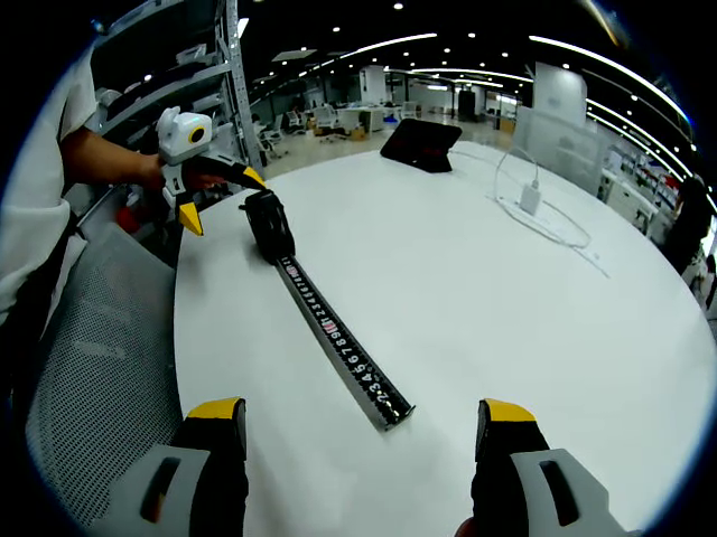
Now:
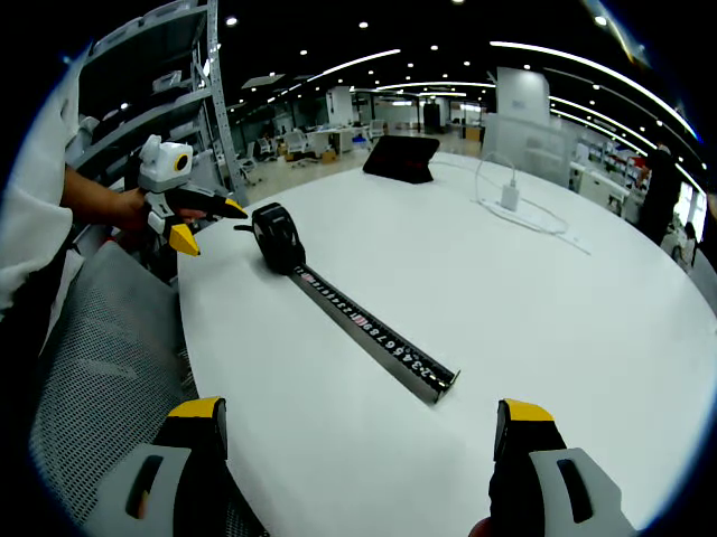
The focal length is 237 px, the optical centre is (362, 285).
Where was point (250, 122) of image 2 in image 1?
[280, 94]
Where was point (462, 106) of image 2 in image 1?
[498, 97]
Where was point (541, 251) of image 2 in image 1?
[555, 267]
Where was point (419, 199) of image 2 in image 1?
[433, 190]
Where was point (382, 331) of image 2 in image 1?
[349, 343]
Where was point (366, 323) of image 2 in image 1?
[335, 331]
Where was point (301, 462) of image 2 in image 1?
[250, 458]
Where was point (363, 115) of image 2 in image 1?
[396, 96]
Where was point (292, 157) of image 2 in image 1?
[321, 131]
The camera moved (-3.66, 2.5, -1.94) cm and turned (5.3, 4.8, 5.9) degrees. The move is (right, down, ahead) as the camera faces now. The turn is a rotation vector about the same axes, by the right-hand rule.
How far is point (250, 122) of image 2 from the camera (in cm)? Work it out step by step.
Match in image 1: (280, 94)
Lens distortion: too large to triangulate
Depth ≈ 434.7 cm
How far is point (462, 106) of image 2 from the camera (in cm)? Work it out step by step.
Match in image 1: (498, 97)
Lens distortion: too large to triangulate
Depth ≈ 402.2 cm
